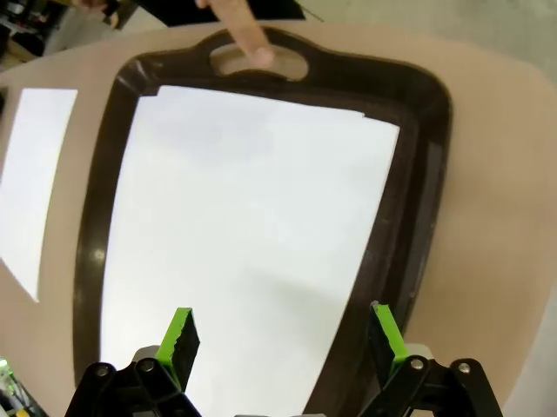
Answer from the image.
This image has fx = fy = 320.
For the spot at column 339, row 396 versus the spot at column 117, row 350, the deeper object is the spot at column 117, row 350.
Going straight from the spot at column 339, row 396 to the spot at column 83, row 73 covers 44.7 cm.
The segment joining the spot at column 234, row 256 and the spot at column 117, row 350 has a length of 17.8 cm.
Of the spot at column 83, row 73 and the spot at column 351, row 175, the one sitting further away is the spot at column 83, row 73.
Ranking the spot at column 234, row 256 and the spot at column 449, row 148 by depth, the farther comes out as the spot at column 234, row 256.
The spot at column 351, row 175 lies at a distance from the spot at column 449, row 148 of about 6.8 cm.
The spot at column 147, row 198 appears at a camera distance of 26.2 cm.
